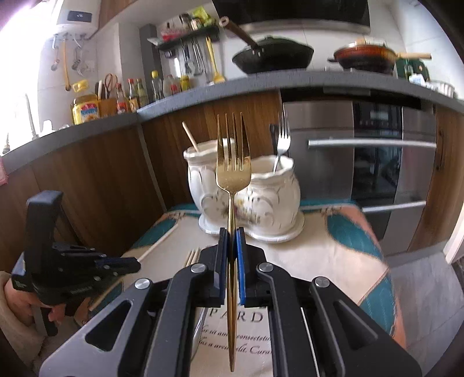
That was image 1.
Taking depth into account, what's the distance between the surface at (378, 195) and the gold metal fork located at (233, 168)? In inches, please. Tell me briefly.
It comes to 22.5 inches.
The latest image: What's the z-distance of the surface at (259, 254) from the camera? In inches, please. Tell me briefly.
It's roughly 3.6 inches from the lens.
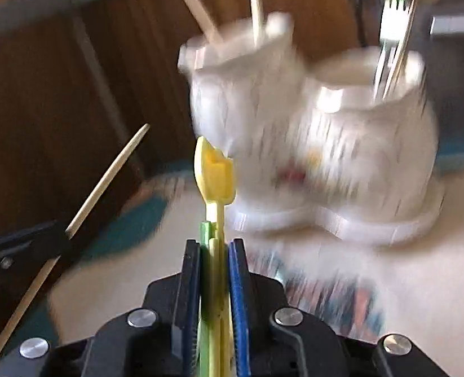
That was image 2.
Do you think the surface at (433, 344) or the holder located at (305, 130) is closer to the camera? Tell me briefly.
The surface at (433, 344), by the look of it.
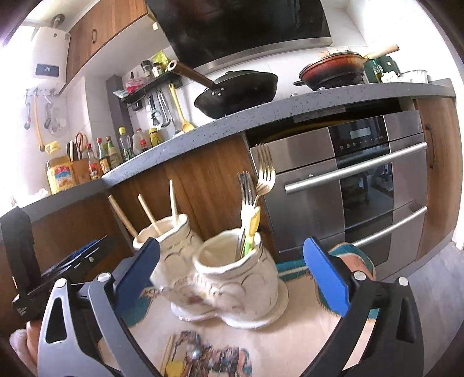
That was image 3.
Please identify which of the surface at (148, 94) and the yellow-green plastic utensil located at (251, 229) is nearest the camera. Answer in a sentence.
It looks like the yellow-green plastic utensil located at (251, 229) is nearer.
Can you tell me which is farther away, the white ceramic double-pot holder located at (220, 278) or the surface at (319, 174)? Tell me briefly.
The surface at (319, 174) is further.
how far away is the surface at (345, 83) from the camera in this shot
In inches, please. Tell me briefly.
It's 19.3 inches away.
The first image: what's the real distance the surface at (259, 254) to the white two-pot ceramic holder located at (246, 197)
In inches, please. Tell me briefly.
Roughly 5.8 inches in a straight line.
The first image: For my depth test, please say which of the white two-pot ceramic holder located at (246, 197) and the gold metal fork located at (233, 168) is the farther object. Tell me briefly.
That's the white two-pot ceramic holder.
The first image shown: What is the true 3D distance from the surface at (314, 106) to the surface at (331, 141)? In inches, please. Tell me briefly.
That's roughly 4.0 inches.
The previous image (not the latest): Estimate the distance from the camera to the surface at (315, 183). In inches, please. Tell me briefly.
I'd say 9.0 inches.
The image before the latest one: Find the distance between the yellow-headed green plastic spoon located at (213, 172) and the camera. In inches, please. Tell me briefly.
Roughly 5.7 inches from the viewpoint.
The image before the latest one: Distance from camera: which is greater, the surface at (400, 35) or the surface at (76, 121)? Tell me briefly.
The surface at (76, 121) is further.
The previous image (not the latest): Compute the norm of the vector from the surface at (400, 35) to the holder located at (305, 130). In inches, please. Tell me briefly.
Straight line: 3.8 inches.
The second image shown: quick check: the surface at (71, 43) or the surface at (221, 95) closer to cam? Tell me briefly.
The surface at (221, 95) is nearer.
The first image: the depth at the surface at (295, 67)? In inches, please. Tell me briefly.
Somewhere near 21.7 inches.
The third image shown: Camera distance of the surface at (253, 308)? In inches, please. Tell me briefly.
About 6.4 inches.
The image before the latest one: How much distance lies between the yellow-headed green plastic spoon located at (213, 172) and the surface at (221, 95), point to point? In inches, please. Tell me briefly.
3.4 inches
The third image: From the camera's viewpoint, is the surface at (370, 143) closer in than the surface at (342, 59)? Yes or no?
yes
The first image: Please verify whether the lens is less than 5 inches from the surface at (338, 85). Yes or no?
no
